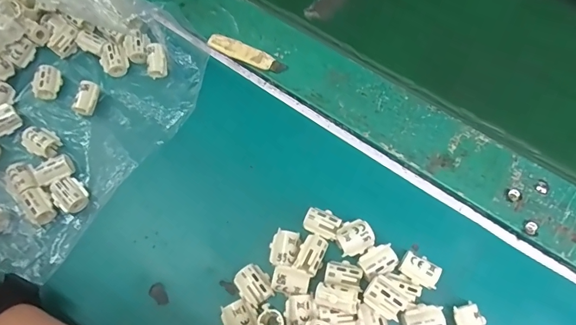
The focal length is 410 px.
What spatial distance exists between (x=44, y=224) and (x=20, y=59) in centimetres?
12.5

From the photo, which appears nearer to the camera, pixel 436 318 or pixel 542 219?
pixel 436 318

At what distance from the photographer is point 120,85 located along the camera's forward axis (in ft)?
1.00

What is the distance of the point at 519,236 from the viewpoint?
0.842 ft

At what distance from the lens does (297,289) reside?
240 mm

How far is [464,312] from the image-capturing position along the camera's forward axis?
0.762 ft

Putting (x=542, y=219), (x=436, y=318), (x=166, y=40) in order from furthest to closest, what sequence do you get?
1. (x=166, y=40)
2. (x=542, y=219)
3. (x=436, y=318)

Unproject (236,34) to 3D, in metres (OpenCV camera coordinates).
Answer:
(-0.039, -0.097, 0.314)

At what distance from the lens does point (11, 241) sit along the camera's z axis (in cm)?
26.0

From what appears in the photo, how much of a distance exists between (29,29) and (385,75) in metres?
0.26

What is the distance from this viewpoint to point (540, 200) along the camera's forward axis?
0.26 m

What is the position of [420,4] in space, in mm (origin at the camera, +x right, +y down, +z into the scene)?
(106, -126, 330)

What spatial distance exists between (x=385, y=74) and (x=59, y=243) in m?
0.25

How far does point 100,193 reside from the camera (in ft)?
0.88

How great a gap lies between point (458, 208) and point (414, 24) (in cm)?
15.0

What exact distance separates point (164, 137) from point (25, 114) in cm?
10.8

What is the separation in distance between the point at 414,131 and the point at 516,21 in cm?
13.7

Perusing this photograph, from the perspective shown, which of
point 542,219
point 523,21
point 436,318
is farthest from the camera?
point 523,21

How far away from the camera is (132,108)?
0.960 feet

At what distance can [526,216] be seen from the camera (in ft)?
0.85

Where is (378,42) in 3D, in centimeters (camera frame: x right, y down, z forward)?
(6.9, -9.1, 31.4)

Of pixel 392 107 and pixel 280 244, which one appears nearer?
pixel 280 244

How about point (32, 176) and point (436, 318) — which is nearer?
point (436, 318)
